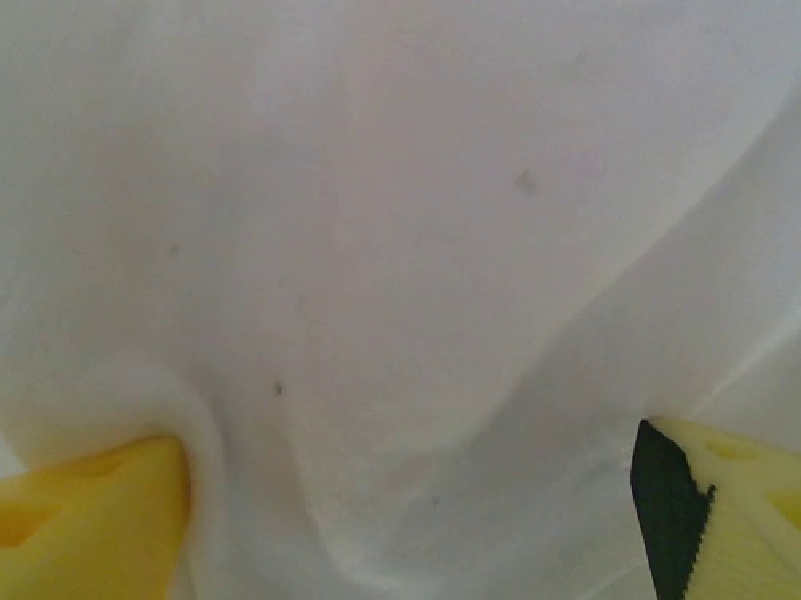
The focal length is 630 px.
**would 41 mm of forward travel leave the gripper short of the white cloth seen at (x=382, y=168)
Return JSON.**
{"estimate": false}

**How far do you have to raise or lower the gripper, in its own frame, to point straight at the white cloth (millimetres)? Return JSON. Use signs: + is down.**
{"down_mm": -37}

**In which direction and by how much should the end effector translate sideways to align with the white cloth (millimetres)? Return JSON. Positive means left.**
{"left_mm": 4}

